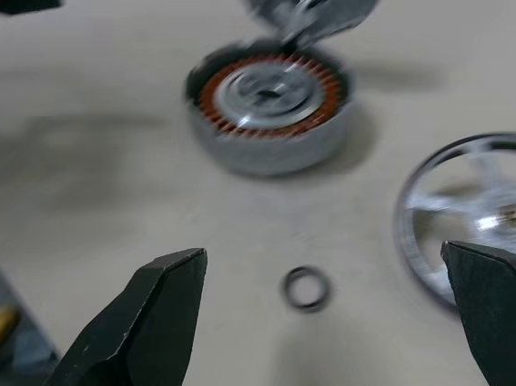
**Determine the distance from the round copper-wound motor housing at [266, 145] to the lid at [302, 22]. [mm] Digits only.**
74

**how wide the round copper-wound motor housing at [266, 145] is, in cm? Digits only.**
8.3

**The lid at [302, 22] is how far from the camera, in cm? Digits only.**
18.8

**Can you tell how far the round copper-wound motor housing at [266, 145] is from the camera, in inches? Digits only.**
6.7

